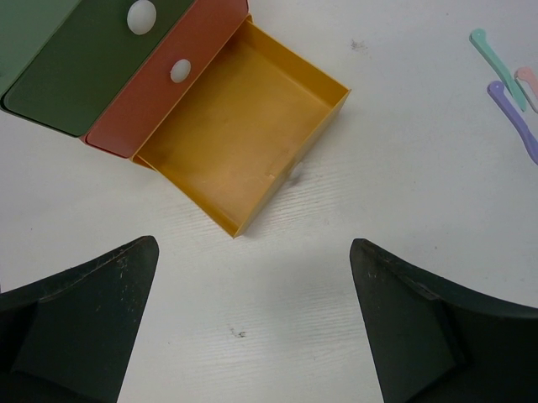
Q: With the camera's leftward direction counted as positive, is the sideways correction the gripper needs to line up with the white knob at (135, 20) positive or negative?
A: positive
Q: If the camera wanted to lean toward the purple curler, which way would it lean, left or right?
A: right
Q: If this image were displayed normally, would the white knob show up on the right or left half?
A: left
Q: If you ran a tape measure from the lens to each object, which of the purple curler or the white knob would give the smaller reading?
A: the white knob
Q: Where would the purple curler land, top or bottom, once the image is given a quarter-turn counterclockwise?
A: top
